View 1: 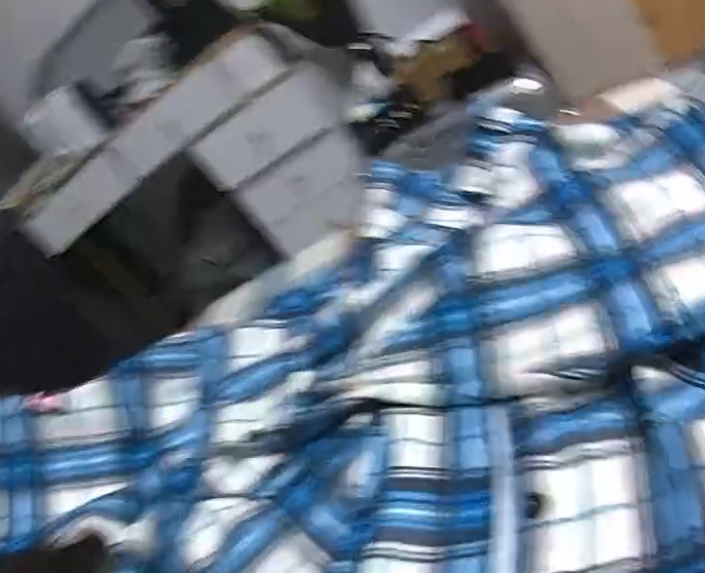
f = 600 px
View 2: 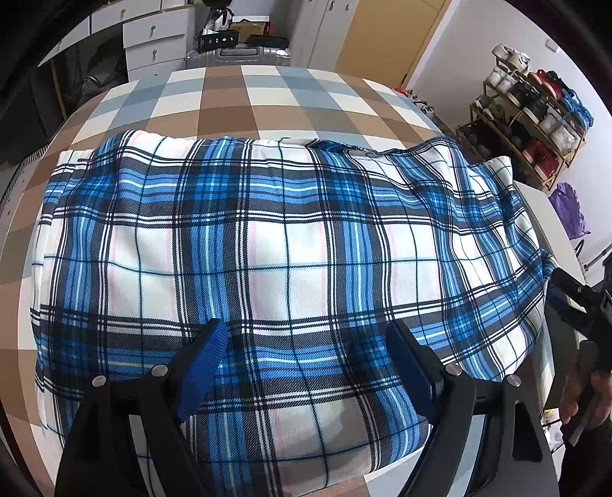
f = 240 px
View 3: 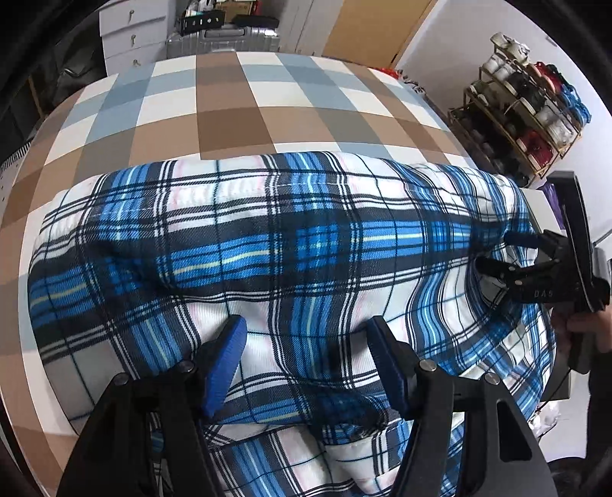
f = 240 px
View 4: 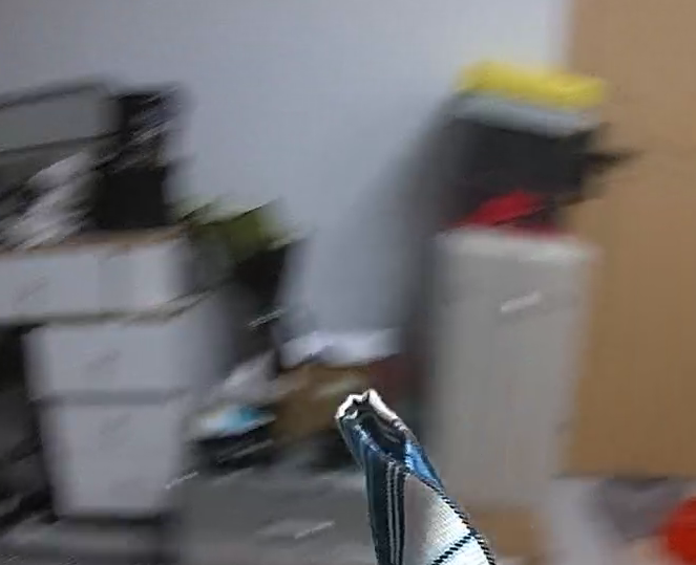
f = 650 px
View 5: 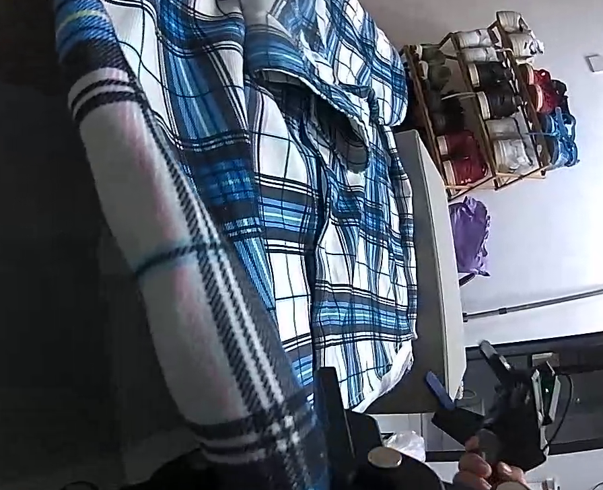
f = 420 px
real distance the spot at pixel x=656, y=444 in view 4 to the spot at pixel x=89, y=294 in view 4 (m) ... 1.51
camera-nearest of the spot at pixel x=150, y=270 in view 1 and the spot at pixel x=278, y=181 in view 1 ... spot at pixel x=278, y=181 in view 1
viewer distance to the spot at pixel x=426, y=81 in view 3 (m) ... 1.19
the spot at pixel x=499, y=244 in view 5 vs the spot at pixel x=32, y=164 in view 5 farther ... spot at pixel x=499, y=244 in view 5
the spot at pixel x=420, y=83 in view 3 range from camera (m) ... 1.23
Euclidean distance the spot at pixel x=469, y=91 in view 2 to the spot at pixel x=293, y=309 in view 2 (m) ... 1.83
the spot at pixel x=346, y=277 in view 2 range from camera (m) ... 0.14
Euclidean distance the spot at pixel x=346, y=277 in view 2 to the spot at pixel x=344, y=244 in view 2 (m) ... 0.02
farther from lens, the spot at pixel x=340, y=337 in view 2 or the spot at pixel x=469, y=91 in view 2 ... spot at pixel x=469, y=91 in view 2
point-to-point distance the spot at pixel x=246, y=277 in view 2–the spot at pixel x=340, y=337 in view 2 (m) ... 0.06
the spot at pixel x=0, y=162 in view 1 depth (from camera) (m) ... 1.72
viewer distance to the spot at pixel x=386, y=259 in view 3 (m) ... 0.12
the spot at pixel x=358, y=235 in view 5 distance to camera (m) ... 0.37
